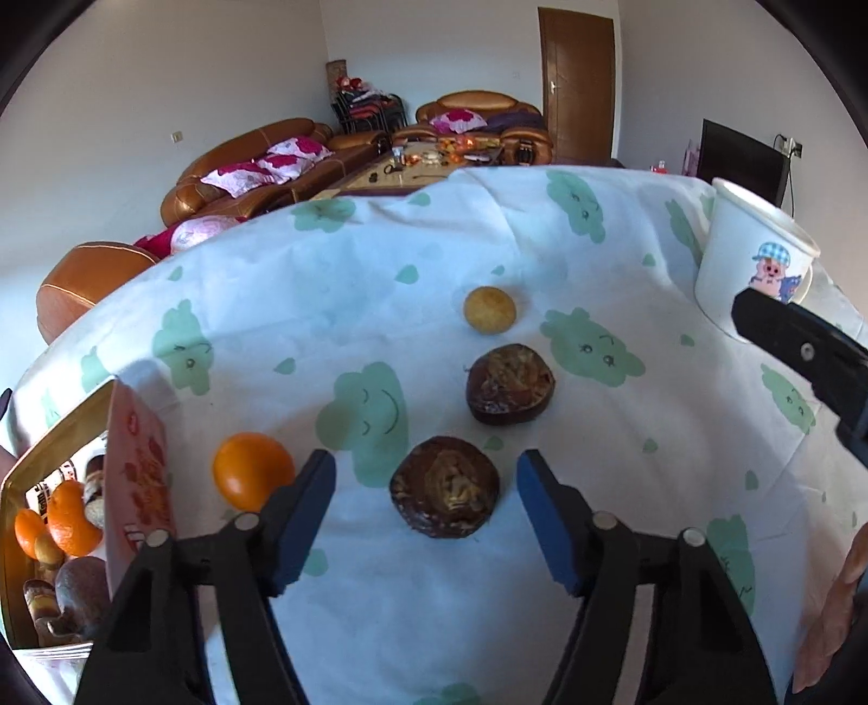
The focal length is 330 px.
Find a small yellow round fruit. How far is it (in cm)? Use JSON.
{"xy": [490, 309], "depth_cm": 17.2}
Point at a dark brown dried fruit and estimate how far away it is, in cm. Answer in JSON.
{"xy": [445, 487], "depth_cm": 10.6}
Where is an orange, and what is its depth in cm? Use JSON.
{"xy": [253, 470], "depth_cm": 11.2}
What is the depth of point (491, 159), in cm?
158.6
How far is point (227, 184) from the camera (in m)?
1.669
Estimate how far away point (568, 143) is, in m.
3.111
